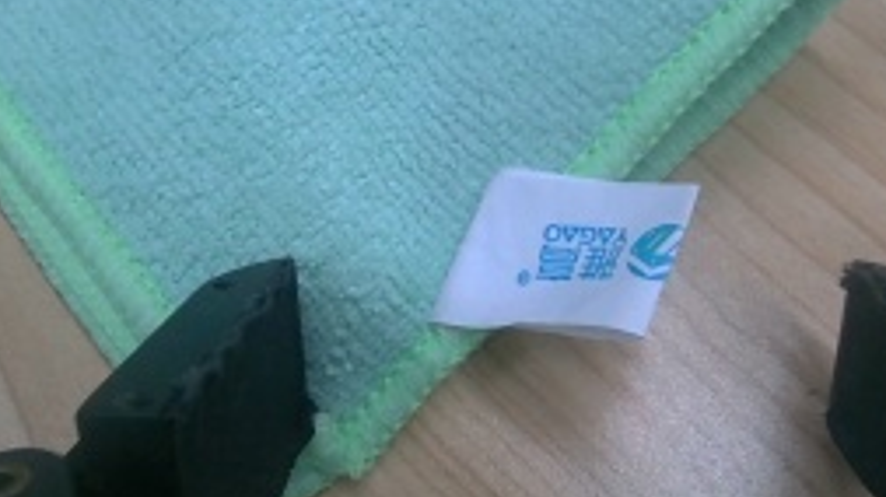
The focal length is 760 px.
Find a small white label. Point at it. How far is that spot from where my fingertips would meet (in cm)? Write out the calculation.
Where the fingertips would meet: at (563, 309), depth ≈ 11.2 cm
Small white label: at (562, 264), depth ≈ 8.9 cm
Forward = object depth - fingertip depth = 8.9 - 11.2 = -2.3 cm
Right of the fingertips ≈ -0.2 cm
Down from the fingertips ≈ -0.7 cm
Total distance = √(forward² + right² + down²) = √((-2.3)² + (-0.2)² + (-0.7)²) = 2.4 cm
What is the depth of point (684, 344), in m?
0.11
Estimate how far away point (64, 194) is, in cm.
10.4
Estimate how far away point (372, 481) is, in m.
0.10
